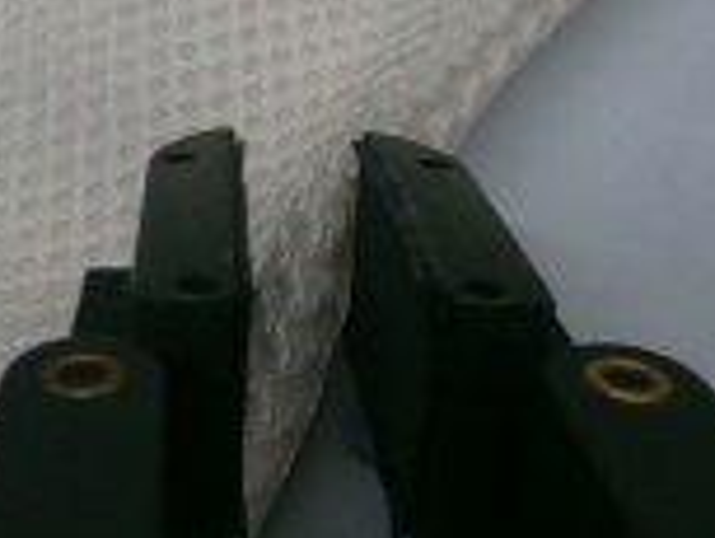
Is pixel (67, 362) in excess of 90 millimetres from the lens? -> No.
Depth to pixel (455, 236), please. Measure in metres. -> 0.08 metres.
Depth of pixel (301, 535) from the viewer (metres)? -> 0.10 metres.
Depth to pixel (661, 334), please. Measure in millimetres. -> 124 millimetres.
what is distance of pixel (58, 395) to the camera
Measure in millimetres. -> 66 millimetres.
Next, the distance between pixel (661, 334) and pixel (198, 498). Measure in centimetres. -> 7 centimetres.
